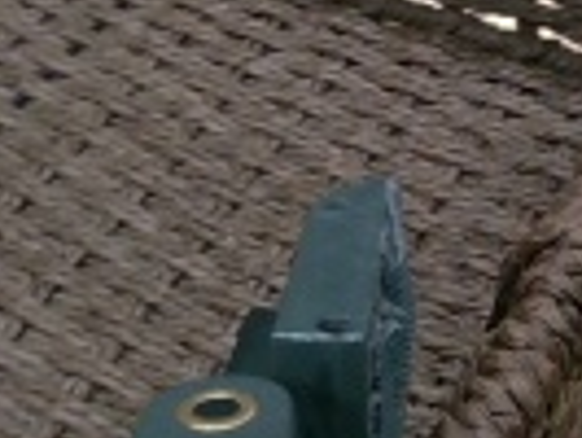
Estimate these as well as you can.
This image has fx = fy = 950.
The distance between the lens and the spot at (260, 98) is 28 cm.
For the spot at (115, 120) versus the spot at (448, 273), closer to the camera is the spot at (448, 273).
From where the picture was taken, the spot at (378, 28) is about 28 cm away.
